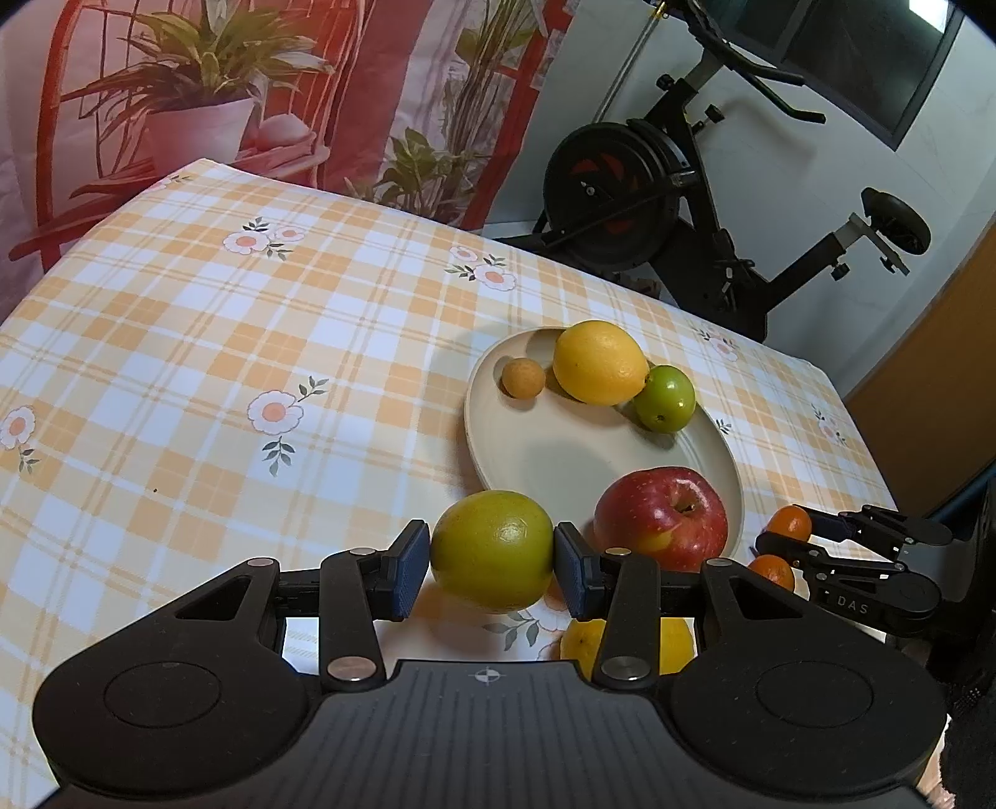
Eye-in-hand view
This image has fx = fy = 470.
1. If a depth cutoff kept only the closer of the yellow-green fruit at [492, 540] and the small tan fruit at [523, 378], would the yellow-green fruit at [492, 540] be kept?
yes
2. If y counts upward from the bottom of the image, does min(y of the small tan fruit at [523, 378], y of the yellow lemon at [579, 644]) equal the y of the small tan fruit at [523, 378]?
no
